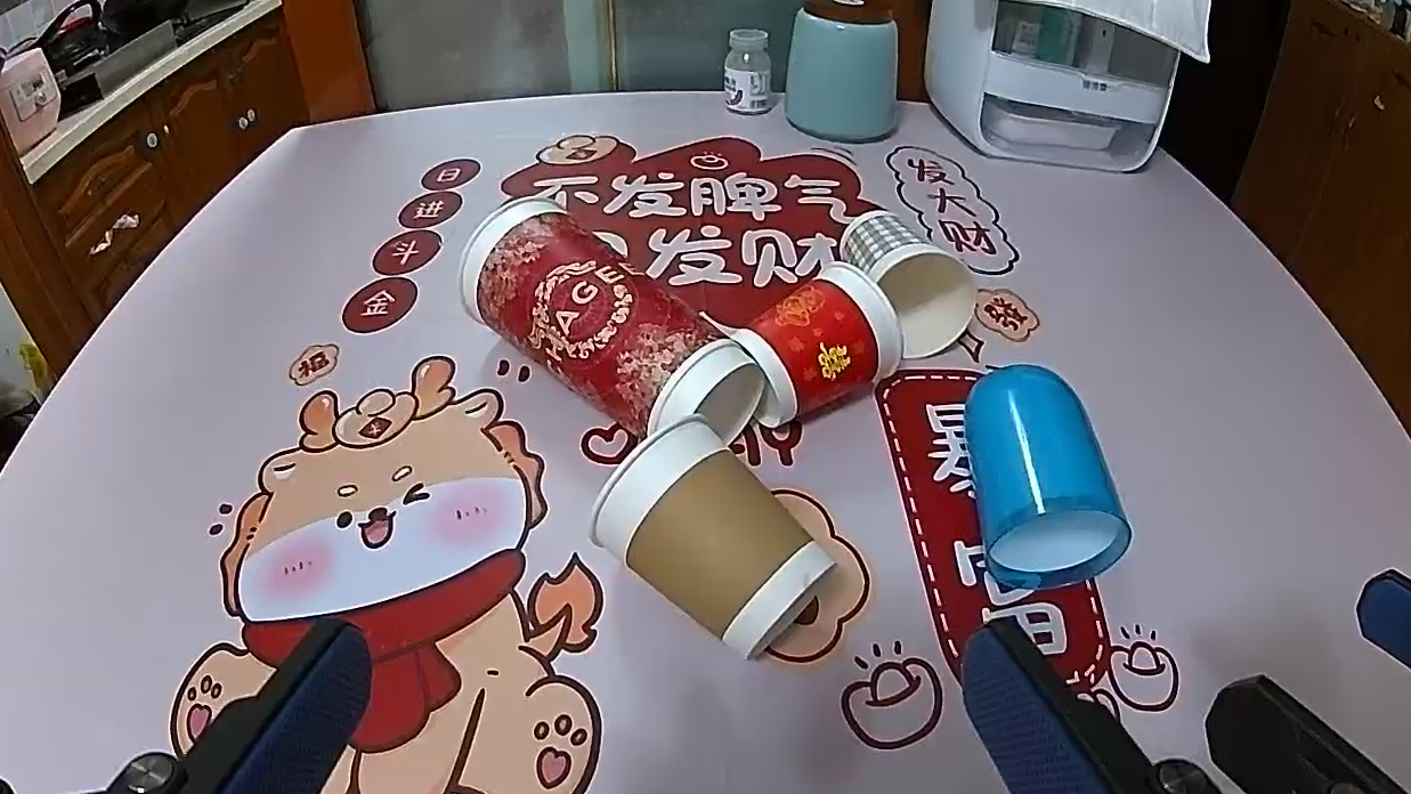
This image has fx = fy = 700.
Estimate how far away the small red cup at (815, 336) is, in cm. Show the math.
Physical size: about 6.1 cm
Edges: (794, 289), (842, 397)
Apparent size = sqrt((842 - 794)^2 + (397 - 289)^2) = 118 px
Depth = focal length * physical size / apparent size = 700 * 6.1 / 118 = 36.2 cm
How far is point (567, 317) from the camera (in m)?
0.343
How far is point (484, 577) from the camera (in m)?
0.314
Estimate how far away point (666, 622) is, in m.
0.297
